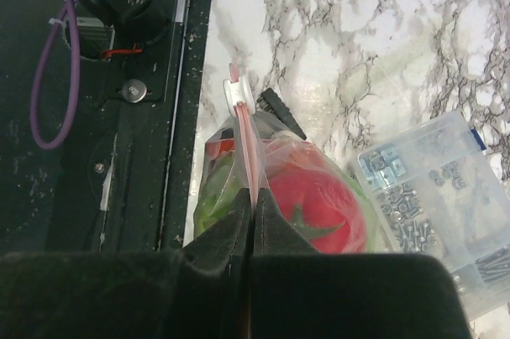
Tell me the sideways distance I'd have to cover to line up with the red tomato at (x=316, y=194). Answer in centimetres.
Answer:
Right: 3.2 centimetres
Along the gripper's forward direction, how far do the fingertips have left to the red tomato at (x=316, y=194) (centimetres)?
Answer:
Approx. 2.1 centimetres
